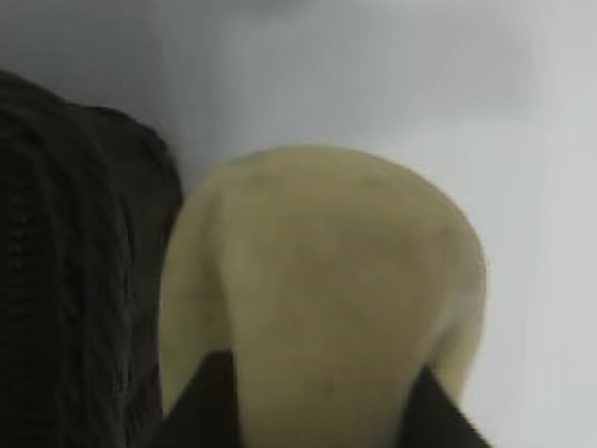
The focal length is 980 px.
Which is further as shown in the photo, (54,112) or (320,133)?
(320,133)

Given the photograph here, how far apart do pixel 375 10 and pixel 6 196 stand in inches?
5.47

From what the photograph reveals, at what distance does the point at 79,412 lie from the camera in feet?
0.728

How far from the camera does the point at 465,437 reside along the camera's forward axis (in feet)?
0.314

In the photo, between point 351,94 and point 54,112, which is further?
point 351,94

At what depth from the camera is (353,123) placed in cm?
29.8

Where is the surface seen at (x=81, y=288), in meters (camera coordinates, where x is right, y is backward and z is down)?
(-0.048, -0.216, 0.014)

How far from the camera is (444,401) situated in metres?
0.104

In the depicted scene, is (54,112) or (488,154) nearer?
(54,112)

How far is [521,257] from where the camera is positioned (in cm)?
28.9

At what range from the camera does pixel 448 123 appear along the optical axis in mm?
291

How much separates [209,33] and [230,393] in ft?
0.721

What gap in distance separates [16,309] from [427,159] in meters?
0.149

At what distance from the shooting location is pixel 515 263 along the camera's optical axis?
0.290m

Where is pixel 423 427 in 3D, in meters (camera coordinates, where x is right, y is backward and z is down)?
(0.012, -0.097, 0.020)

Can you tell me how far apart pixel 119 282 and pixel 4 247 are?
0.130m

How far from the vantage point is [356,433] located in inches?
3.92

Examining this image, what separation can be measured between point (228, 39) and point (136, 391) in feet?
0.400

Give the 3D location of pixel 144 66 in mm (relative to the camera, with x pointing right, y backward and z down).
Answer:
(-50, -317, -52)

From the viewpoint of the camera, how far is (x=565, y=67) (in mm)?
279

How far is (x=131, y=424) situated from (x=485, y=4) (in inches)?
6.04
